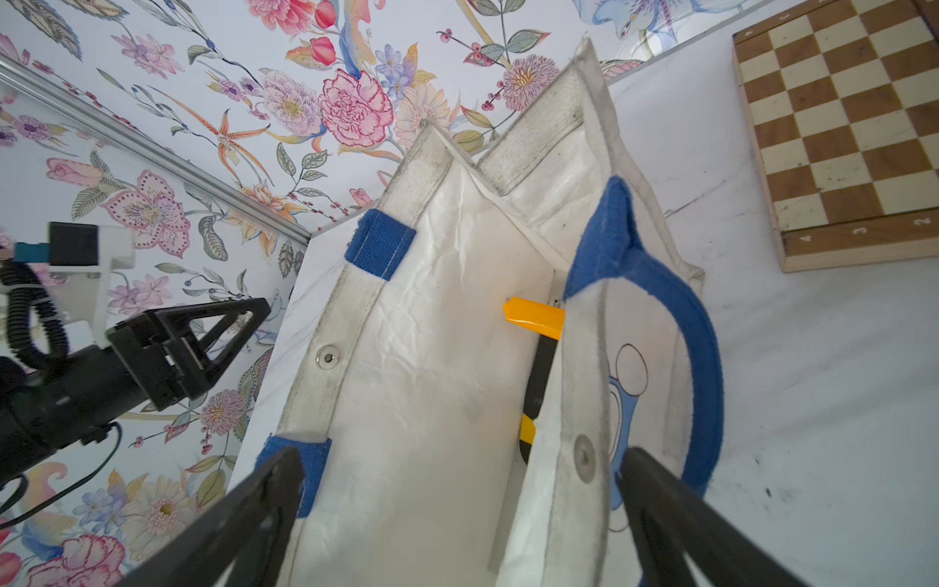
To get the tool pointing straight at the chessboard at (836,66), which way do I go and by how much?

308 millimeters right and 115 millimeters up in the gripper's own frame.

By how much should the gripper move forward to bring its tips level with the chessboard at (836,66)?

253 millimeters along the approach axis.

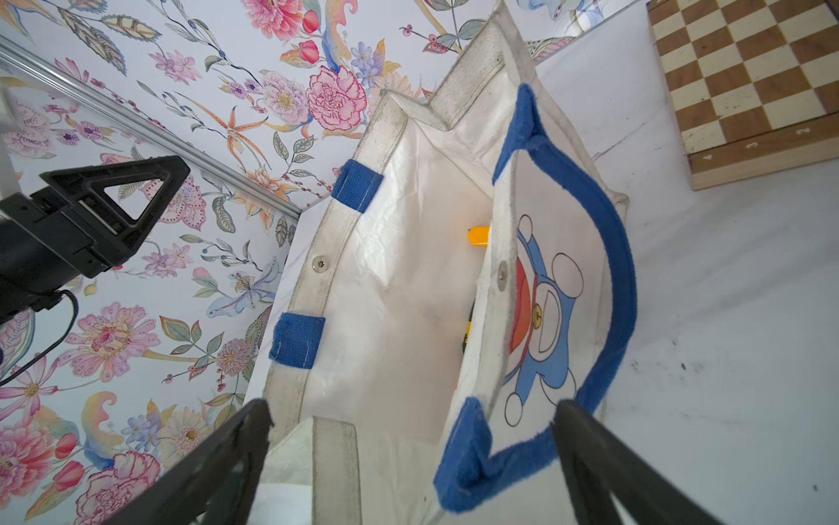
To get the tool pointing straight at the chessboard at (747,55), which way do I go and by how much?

303 millimeters right and 117 millimeters up in the gripper's own frame.

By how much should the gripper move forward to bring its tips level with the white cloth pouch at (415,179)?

225 millimeters along the approach axis.

